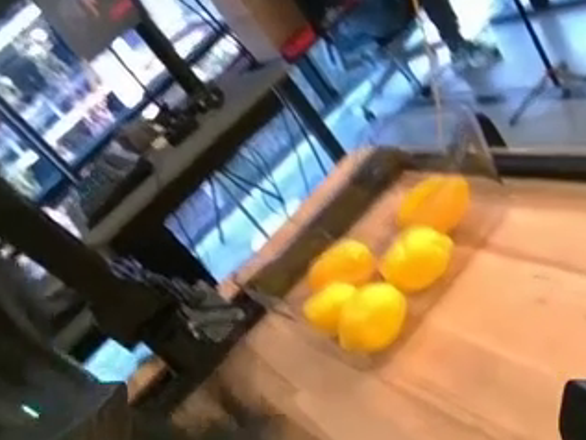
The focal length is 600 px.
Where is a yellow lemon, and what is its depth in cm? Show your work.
Location: (374, 311)
Edge pixels: (372, 283), (372, 352)
Size in pixels = 352 − 283 = 69 px
Physical size ≈ 6.2 cm
Depth = focal length × physical size / size in pixels = 600 × 6.2 / 69 = 53.9 cm
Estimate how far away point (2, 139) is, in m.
3.003
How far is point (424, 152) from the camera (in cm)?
73.1
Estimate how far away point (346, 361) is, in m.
0.580
